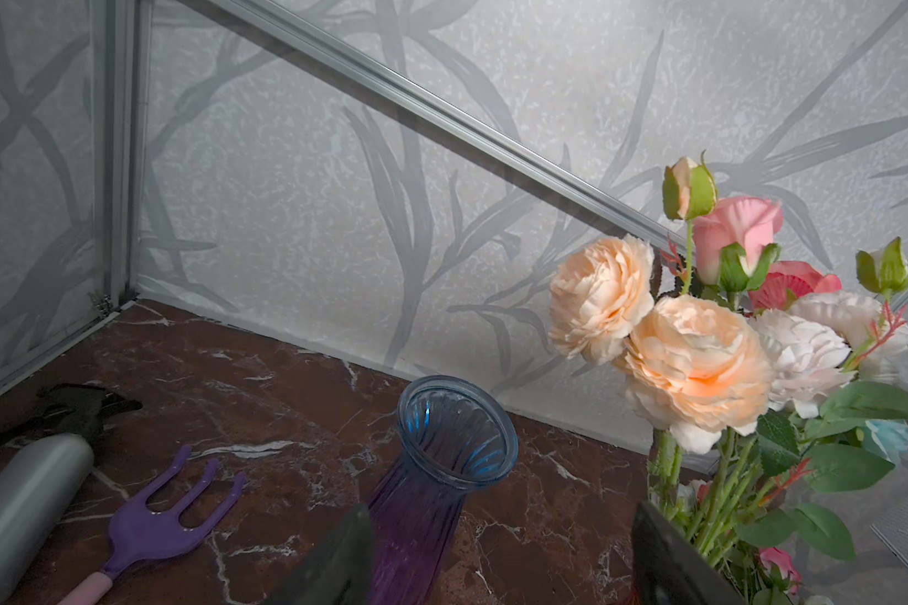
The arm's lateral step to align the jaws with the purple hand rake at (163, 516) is 30.6 centimetres to the left.
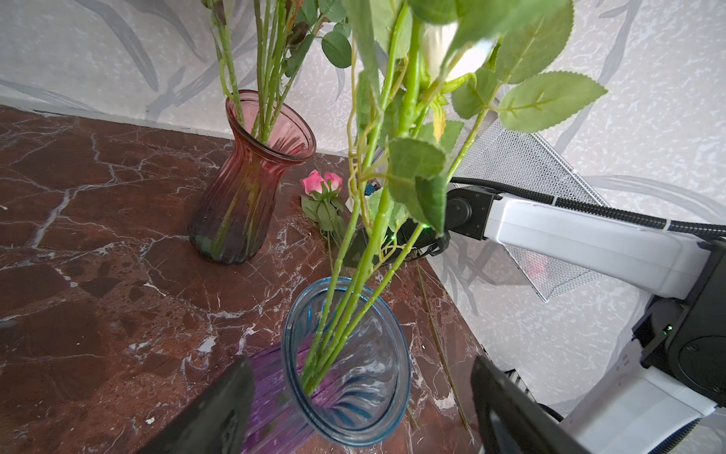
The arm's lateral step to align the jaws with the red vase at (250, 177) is 12.9 centimetres to the left.
